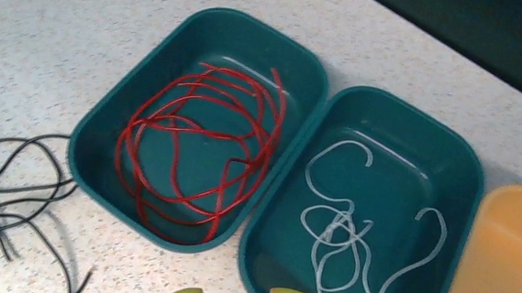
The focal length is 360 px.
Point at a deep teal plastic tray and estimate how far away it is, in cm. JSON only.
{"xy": [396, 168], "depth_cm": 39.3}
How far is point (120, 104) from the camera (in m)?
0.338
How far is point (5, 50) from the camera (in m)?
0.403
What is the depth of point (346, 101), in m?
0.362
